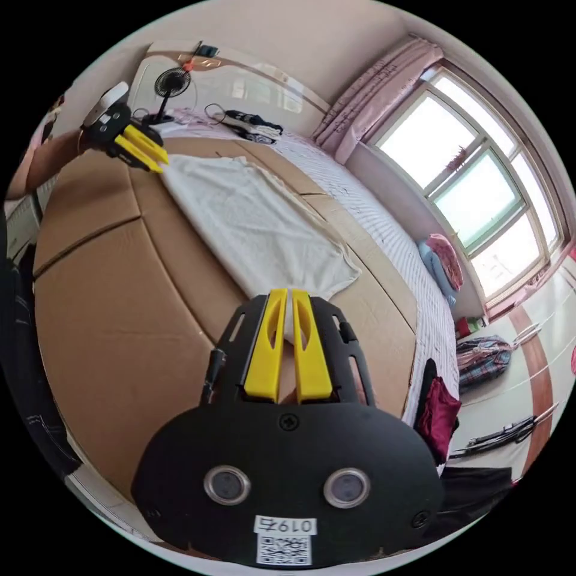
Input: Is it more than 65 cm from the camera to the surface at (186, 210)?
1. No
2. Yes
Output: 1.
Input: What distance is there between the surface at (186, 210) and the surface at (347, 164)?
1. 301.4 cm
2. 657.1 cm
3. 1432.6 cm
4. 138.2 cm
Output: 1.
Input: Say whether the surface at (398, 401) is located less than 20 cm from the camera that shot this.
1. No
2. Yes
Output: 1.
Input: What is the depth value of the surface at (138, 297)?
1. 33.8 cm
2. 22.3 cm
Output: 2.
